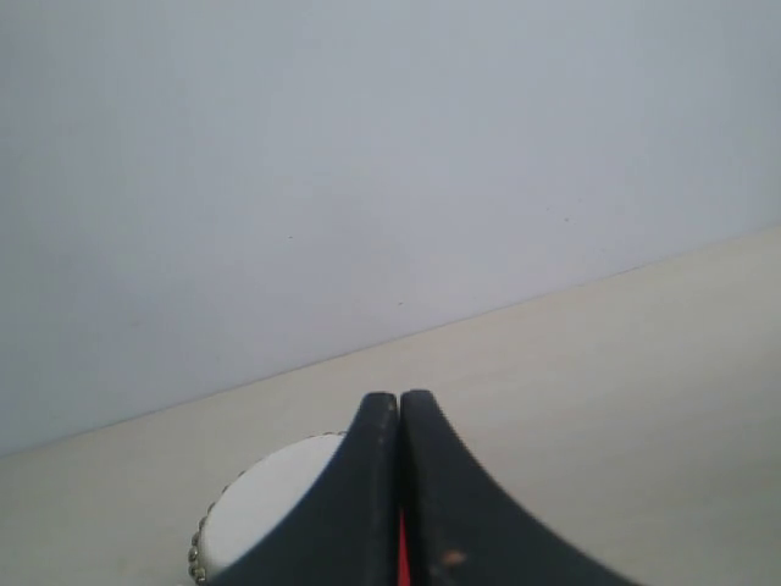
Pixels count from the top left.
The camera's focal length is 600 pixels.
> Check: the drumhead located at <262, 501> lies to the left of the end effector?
yes
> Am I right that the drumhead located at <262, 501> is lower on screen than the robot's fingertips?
yes
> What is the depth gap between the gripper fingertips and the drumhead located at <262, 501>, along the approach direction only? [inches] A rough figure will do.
about 7 inches
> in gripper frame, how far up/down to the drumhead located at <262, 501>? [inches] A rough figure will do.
6 inches down
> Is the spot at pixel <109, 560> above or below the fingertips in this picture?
below
